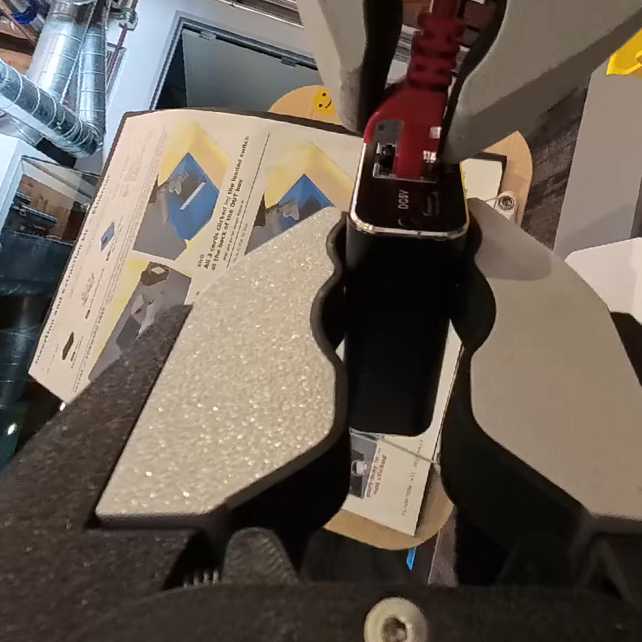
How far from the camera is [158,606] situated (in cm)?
5.8

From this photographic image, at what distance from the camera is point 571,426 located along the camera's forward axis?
0.07 metres

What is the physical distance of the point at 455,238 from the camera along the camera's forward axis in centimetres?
9.3

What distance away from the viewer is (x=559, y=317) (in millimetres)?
88

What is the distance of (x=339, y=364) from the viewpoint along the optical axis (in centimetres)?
8.5

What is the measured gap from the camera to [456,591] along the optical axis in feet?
0.18

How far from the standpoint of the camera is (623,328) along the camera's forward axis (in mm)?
84

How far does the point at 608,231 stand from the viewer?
0.49m

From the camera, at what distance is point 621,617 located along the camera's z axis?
51mm
